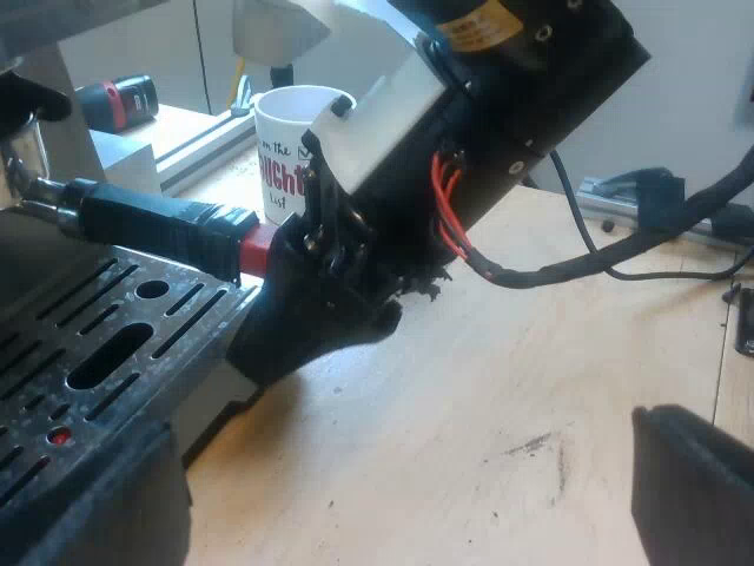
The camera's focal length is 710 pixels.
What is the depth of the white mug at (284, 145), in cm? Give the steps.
Physical size ≈ 10.3 cm
Edge pixels: (263, 198), (309, 84)
Size in the image = sqrt((309 - 263)^2 + (198 - 84)^2) = 123 px
Depth = focal length * physical size / size in the image = 710 * 10.3 / 123 = 59.5 cm
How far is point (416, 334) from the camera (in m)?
0.489
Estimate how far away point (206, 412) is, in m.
0.380
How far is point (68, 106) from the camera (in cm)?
40.2
